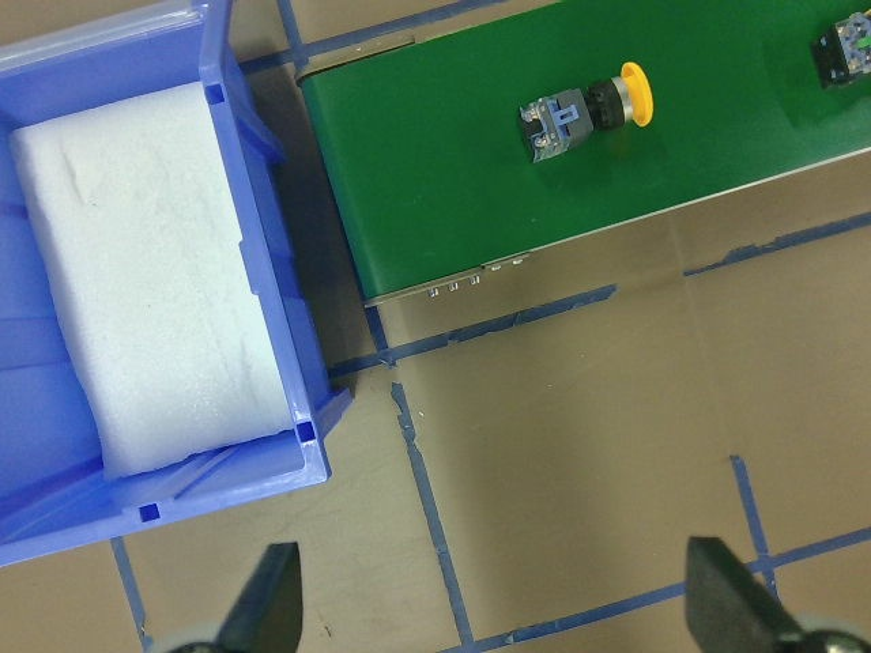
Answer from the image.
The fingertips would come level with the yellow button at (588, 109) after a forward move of 27 cm.
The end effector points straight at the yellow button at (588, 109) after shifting 8 cm to the right and 17 cm up.
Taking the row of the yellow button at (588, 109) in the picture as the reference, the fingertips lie below it.
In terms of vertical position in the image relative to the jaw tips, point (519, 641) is further down.
